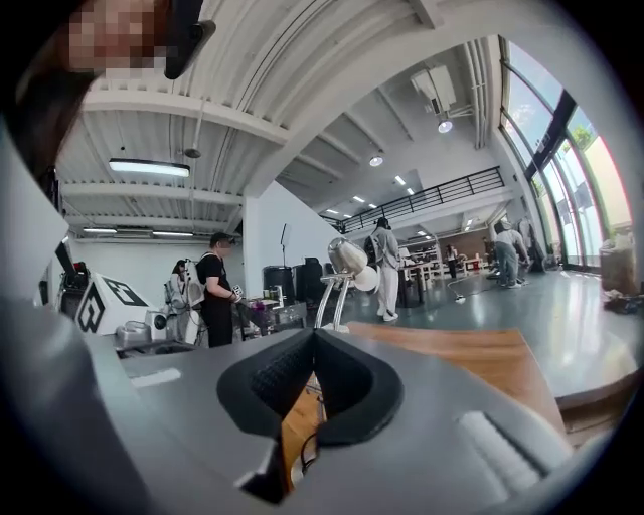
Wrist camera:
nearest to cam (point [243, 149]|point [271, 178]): point [243, 149]
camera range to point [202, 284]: 1.22 meters
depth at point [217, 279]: 1.22 meters
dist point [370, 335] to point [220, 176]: 3.13 meters
